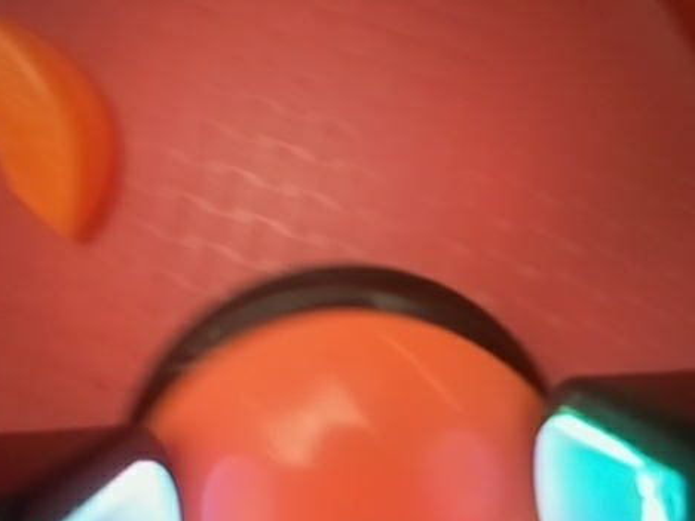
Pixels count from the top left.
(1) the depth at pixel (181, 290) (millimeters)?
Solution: 100 mm
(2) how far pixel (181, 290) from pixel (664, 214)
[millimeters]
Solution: 107 mm
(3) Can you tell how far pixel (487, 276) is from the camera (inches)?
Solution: 4.1 in
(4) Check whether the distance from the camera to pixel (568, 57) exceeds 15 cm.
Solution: nope
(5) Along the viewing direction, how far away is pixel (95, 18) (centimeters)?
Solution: 10.5 cm
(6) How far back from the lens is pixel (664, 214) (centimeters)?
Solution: 10.7 cm
